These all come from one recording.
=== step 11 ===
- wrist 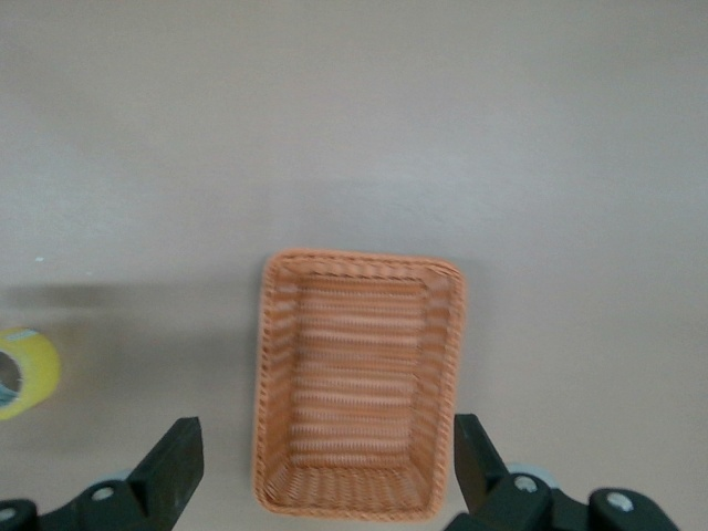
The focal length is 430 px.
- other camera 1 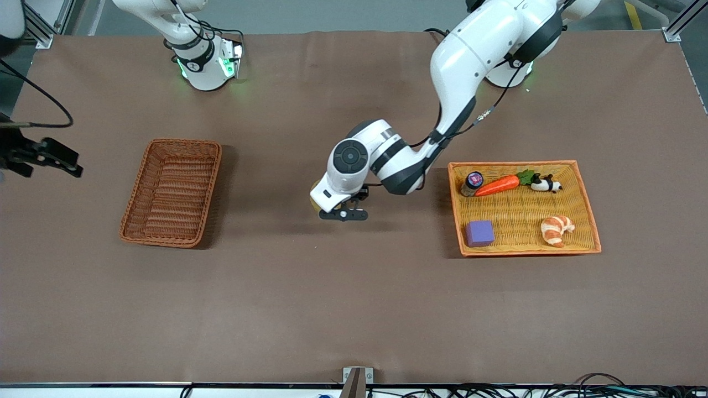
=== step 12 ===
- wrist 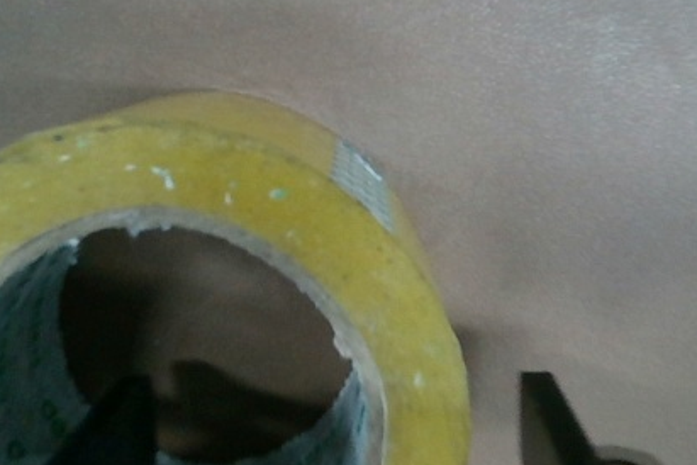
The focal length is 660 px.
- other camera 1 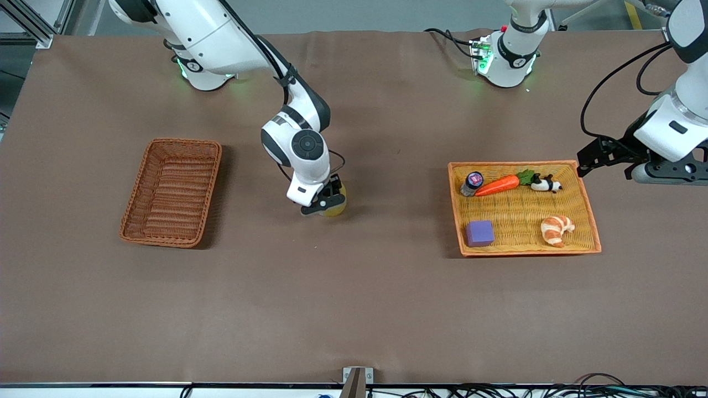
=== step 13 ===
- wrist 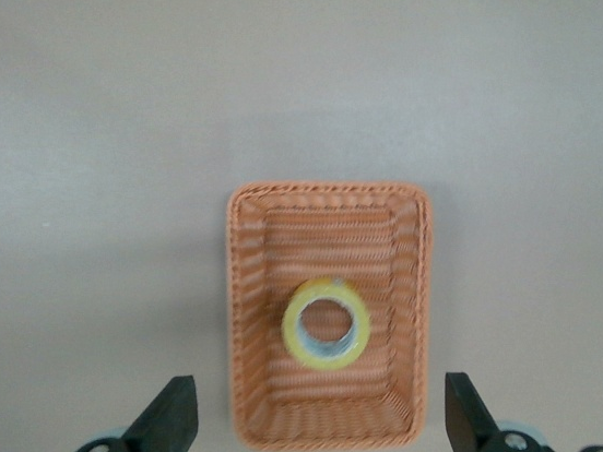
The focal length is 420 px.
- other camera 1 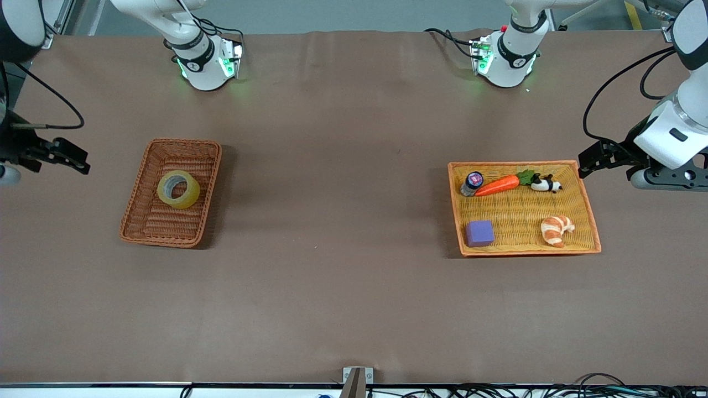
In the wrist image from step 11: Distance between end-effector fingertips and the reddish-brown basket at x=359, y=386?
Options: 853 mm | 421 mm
421 mm

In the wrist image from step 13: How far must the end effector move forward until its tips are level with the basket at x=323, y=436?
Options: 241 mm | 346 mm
346 mm

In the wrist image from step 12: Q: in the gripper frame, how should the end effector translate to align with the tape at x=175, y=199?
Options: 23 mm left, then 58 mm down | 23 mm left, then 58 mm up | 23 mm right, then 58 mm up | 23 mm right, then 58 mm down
23 mm left, then 58 mm up

